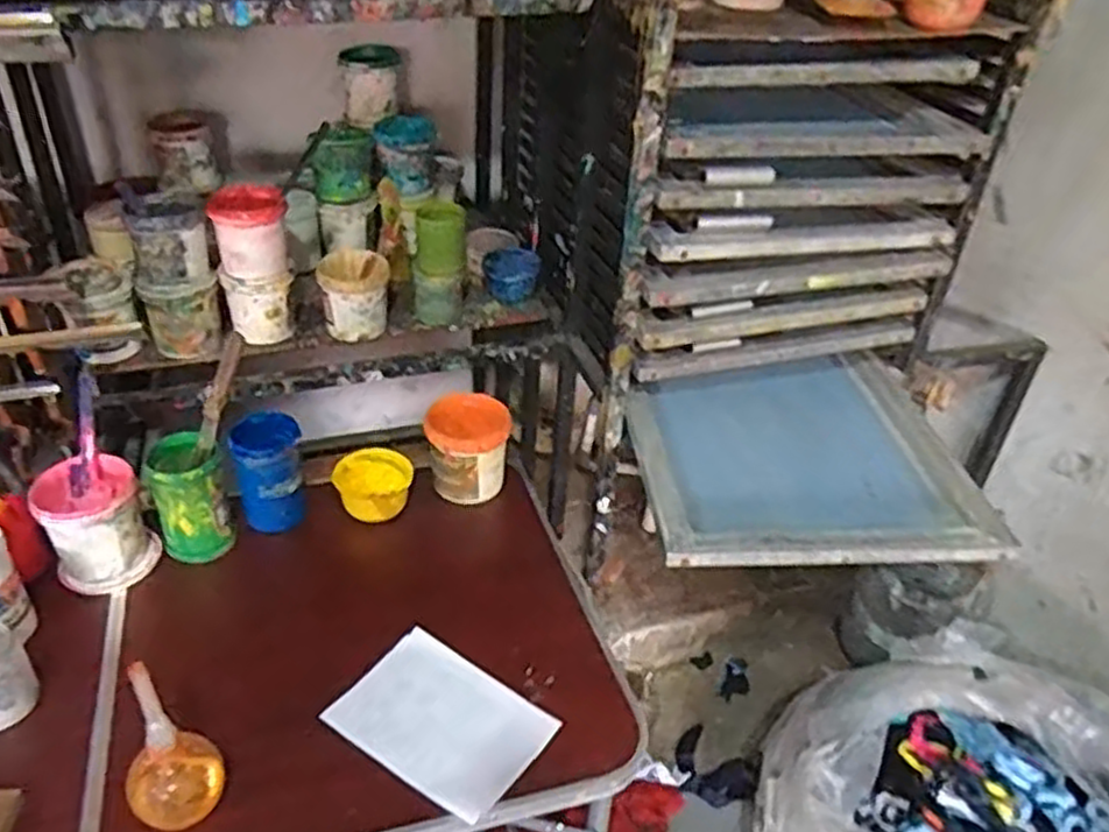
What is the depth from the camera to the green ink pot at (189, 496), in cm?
117.1
